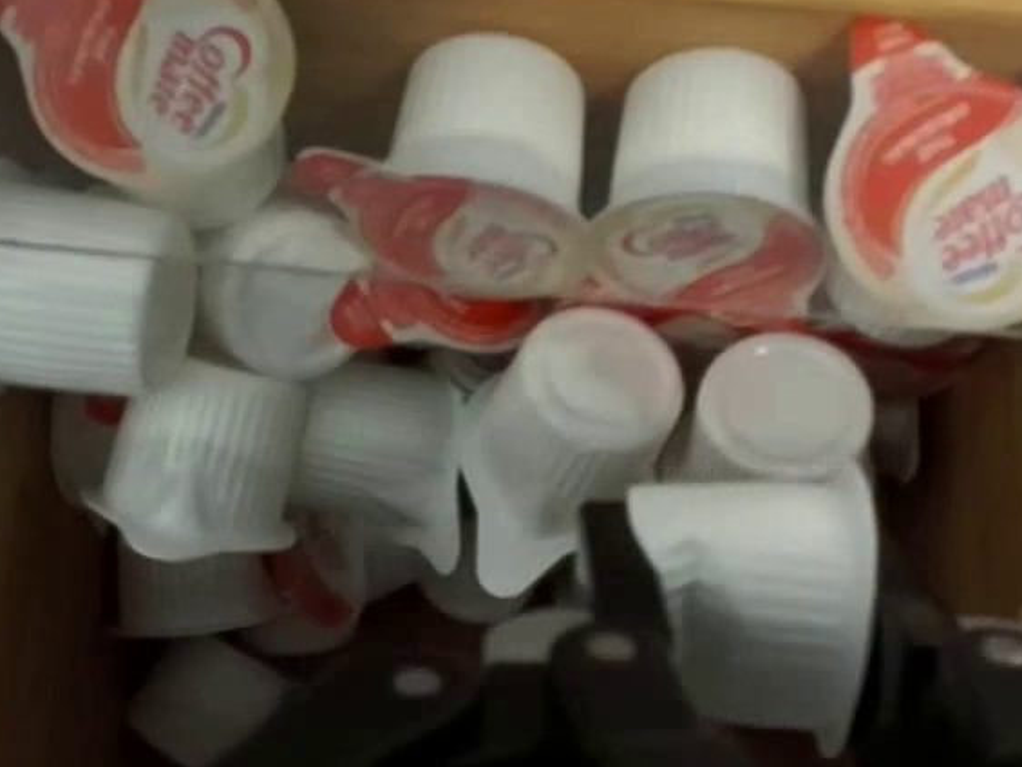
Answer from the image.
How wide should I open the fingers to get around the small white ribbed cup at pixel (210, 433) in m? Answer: 0.027
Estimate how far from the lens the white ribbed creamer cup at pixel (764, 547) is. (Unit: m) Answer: 0.160
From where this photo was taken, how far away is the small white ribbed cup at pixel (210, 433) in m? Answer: 0.204
